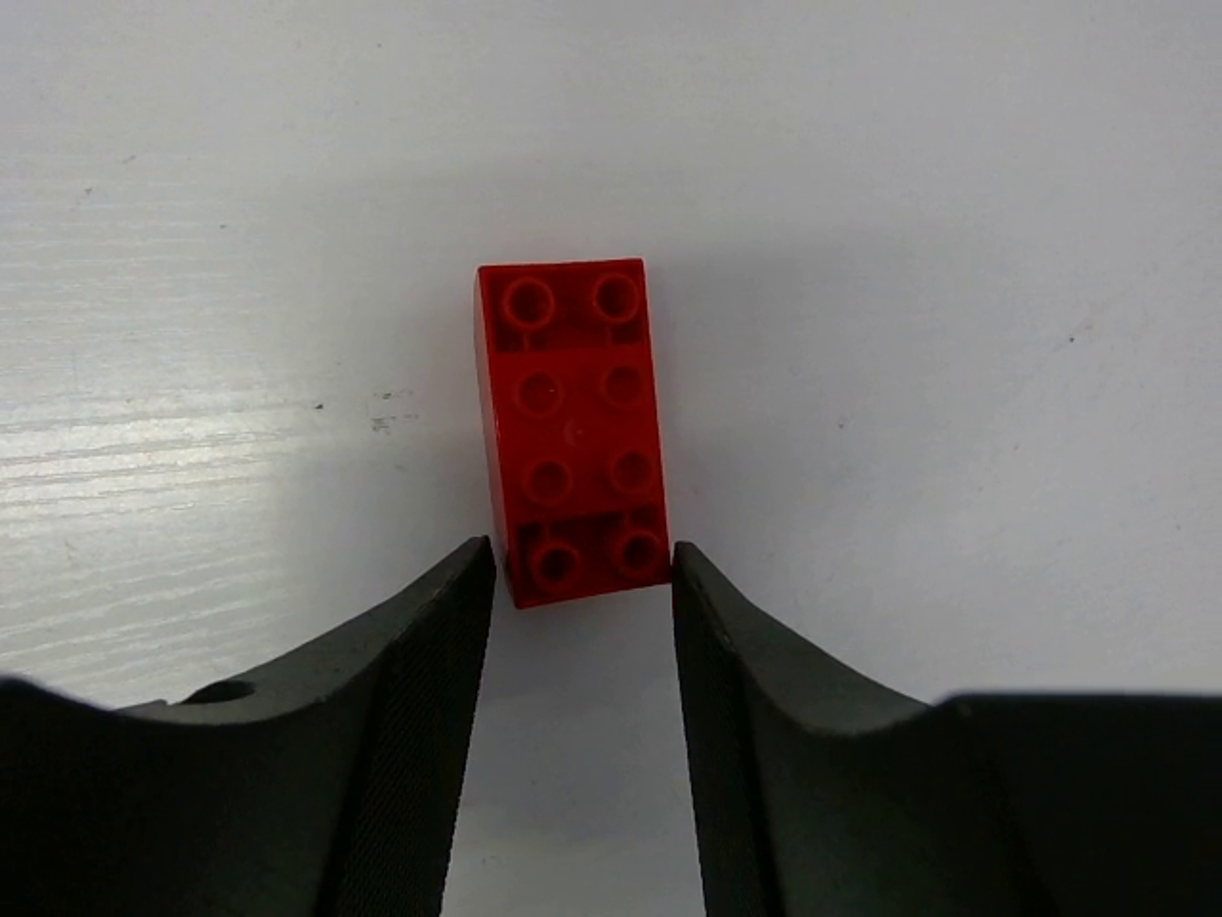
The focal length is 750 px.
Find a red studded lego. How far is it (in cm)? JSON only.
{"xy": [562, 329], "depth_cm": 13.1}
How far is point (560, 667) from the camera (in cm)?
15.9
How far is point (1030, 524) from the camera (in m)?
0.192
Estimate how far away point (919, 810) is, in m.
0.038
